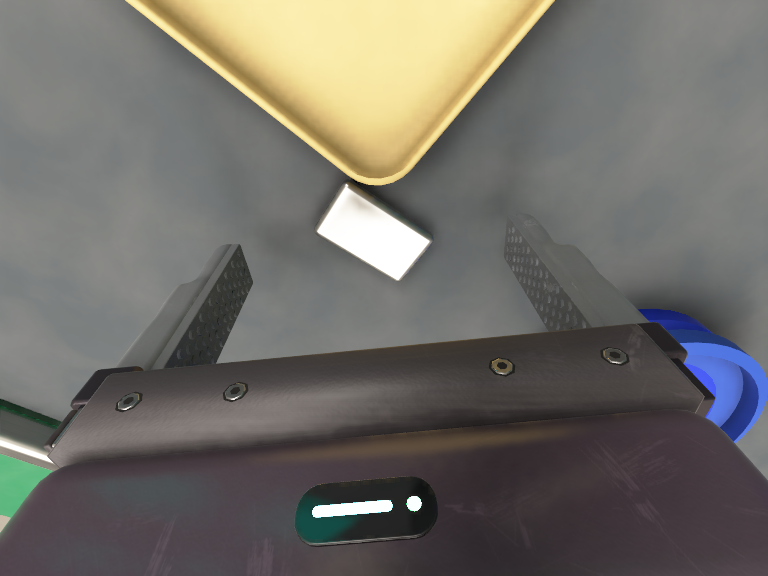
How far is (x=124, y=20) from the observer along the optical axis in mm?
136

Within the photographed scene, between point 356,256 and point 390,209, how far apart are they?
2.8cm

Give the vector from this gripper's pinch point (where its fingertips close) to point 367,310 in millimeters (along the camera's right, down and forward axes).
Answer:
(-5, 28, 44)

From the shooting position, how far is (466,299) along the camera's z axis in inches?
8.05

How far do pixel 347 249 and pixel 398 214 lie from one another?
0.029 metres

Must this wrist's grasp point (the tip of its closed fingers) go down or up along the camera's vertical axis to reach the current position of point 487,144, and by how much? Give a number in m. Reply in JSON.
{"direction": "up", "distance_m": 0.045}

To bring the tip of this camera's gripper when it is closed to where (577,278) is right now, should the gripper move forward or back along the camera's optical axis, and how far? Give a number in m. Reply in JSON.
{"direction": "back", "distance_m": 0.050}

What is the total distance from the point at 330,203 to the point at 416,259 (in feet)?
0.157

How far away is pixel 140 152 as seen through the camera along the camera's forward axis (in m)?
0.160

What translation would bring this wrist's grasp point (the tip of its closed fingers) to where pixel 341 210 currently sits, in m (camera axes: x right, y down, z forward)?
(-0.015, -0.018, 0.005)

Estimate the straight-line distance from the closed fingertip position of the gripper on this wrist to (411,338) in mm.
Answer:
74

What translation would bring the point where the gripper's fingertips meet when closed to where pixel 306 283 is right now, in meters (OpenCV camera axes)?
(-0.036, 0.014, 0.034)

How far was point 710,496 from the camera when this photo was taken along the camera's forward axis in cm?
4.8

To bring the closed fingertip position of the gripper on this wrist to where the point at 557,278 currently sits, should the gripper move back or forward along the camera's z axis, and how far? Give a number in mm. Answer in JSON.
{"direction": "back", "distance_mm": 48}

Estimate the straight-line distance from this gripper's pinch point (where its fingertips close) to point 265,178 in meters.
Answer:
0.058

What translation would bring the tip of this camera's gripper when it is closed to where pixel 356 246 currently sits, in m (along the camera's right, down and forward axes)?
(-0.009, -0.003, 0.014)

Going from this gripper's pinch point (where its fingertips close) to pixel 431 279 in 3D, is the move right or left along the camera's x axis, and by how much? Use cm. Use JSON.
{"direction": "right", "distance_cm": 2.8}

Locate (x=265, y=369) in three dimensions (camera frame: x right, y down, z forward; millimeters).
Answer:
(-24, 16, 77)

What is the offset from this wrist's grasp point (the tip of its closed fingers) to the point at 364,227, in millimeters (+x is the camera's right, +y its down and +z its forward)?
(-5, -11, 9)

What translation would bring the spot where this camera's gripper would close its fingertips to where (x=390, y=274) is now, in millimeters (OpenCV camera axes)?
(7, 10, 23)
